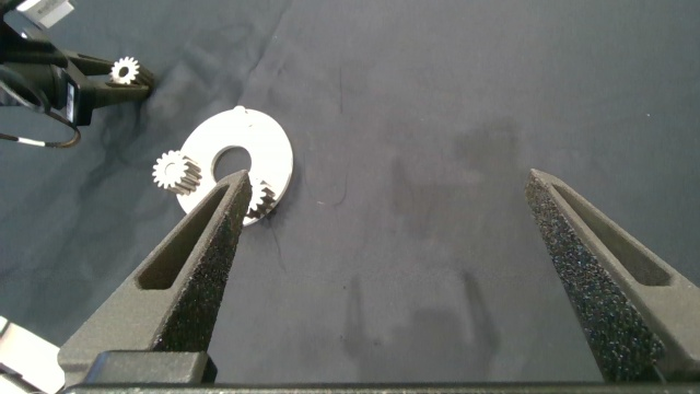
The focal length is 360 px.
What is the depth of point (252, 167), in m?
0.387
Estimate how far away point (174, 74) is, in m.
0.452
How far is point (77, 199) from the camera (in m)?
0.428
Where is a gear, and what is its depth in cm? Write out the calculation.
Pixel: (178, 173)
Opposite edges: (170, 189), (183, 156)
Size in the image = √((183 − 170)² + (189 − 156)²) = 35 px
Physical size ≈ 3.8 cm
Distance from the camera = focal length × physical size ÷ size in the image = 360 × 3.8 ÷ 35 = 39.1 cm
